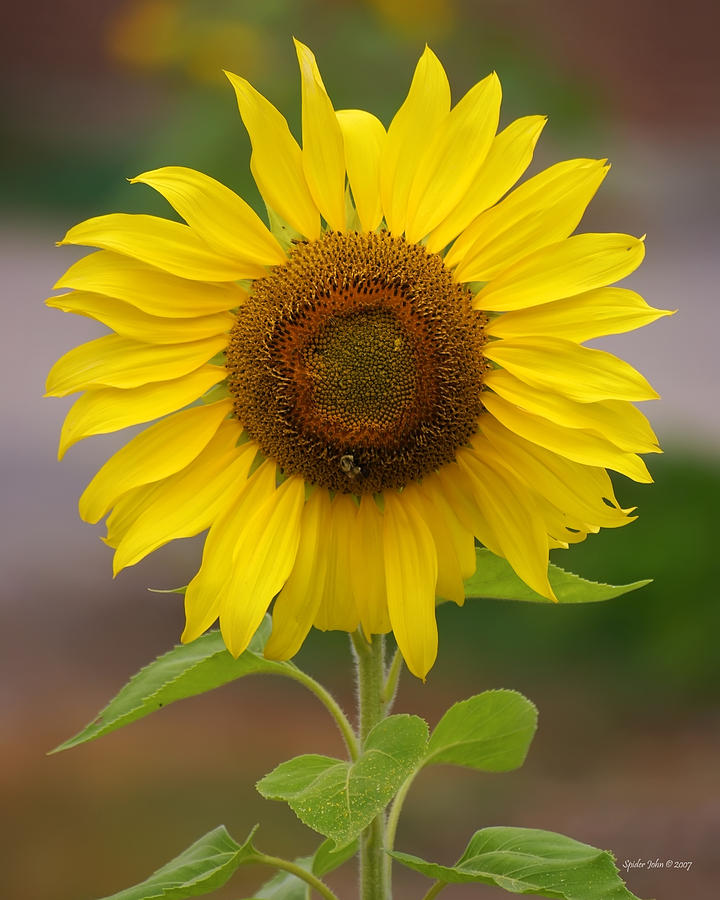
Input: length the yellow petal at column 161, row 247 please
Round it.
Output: close to 2 inches
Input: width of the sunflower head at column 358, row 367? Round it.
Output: About 7 inches, judging by the image.
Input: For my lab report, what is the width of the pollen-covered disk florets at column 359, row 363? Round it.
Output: Something like 3 inches.
